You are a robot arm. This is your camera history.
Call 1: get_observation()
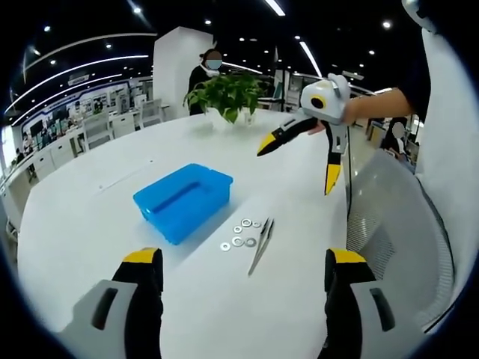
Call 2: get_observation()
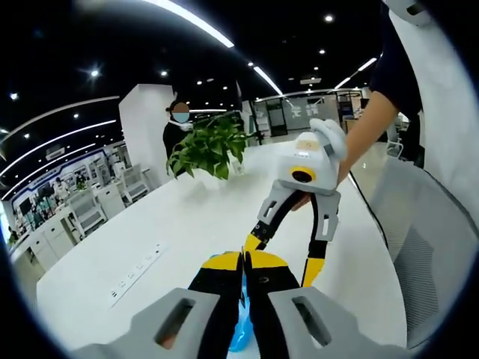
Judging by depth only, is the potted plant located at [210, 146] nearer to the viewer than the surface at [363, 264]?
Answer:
nope
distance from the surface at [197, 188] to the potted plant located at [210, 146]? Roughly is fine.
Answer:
32 cm
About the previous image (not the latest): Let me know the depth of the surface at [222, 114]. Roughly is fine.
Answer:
70 cm
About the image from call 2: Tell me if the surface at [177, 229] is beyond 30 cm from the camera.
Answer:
yep
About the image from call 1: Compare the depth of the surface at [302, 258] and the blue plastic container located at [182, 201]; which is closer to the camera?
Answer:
the surface at [302, 258]
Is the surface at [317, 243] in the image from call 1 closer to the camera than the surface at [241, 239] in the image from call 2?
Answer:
yep
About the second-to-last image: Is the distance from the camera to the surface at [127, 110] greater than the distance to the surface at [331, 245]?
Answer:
yep
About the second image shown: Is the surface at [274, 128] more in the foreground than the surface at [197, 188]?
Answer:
nope
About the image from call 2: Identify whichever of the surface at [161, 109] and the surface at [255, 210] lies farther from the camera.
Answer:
the surface at [161, 109]
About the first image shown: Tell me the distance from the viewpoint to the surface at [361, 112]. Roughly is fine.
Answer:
23 cm
